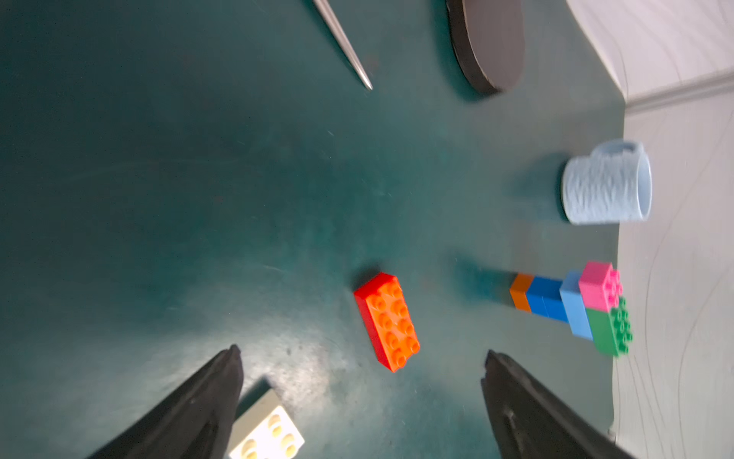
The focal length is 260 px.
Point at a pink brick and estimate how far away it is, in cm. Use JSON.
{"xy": [600, 285], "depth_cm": 24.3}
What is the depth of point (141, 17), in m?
0.13
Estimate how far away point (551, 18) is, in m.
0.39
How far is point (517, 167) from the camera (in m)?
0.33
